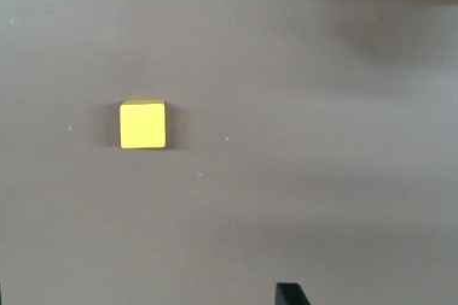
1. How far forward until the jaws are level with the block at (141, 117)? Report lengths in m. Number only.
0.362
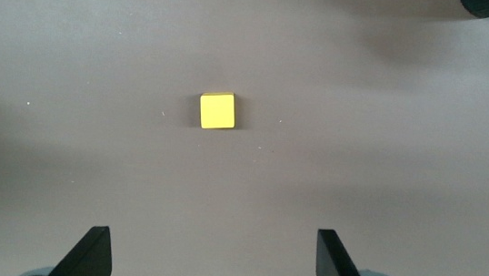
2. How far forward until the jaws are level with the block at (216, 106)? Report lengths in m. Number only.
0.366
